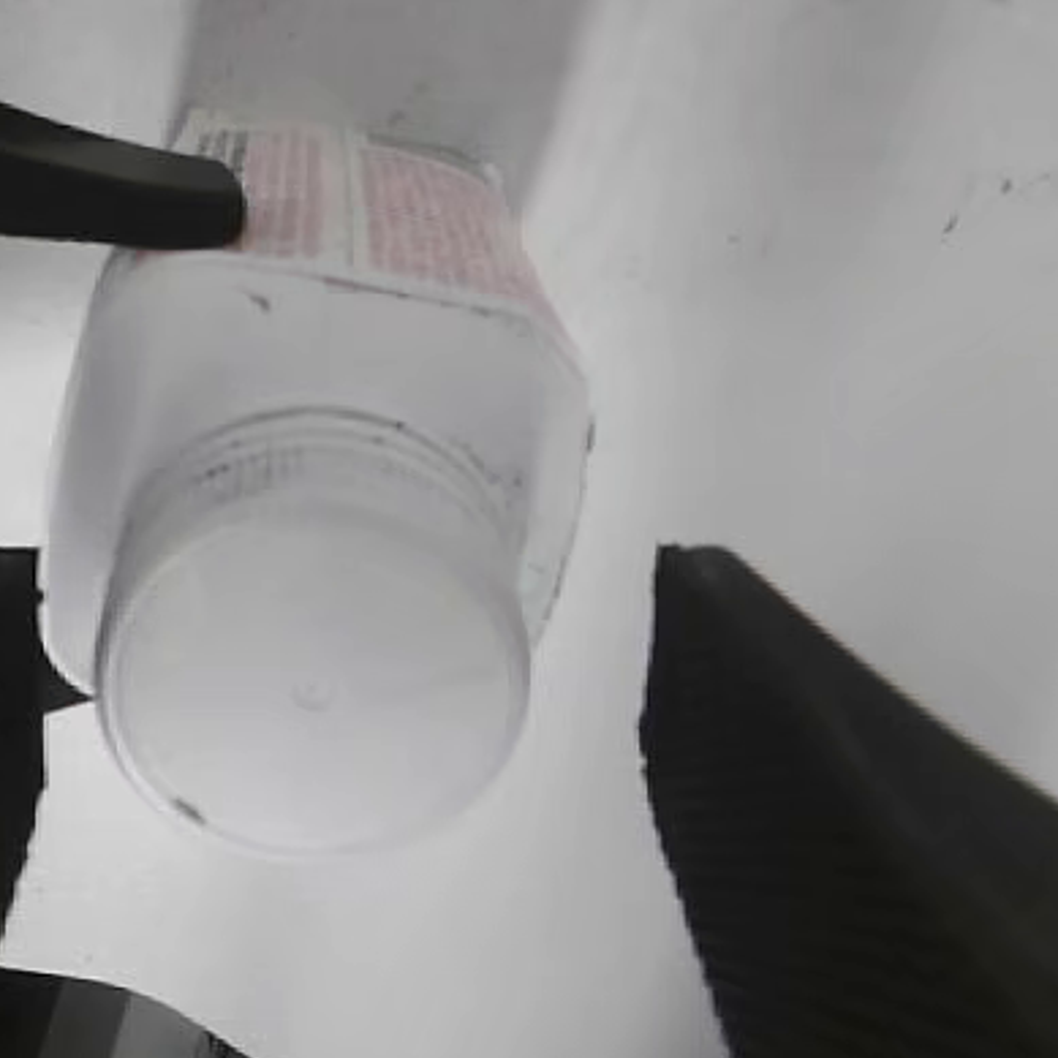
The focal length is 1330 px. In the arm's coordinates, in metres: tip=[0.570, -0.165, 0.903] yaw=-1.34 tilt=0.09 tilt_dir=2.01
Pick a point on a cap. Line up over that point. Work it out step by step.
Cap: pixel (316, 694)
Spot straight below the gripper: (347, 655)
Offset right in the picture ≈ -0.002 m
Offset up in the picture ≈ -0.001 m
Picture right, in the arm's axes = (cos(yaw), sin(yaw)) = (cos(-1.34), sin(-1.34)) = (0.229, -0.973)
Picture up, in the arm's axes = (-sin(yaw), cos(yaw)) = (0.973, 0.229)
Move = offset right · picture right + offset up · picture up = -0.002 · (0.229, -0.973) + (-0.001) · (0.973, 0.229) = (-0.001, 0.002) m
Target = tip + move = (0.570, -0.165) + (-0.001, 0.002) = (0.569, -0.163) m
Length of the move = √((-0.001)² + 0.002²) = 0.002 m
Lined up already (within 0.02 m)? 0.002 < 0.02, so yes
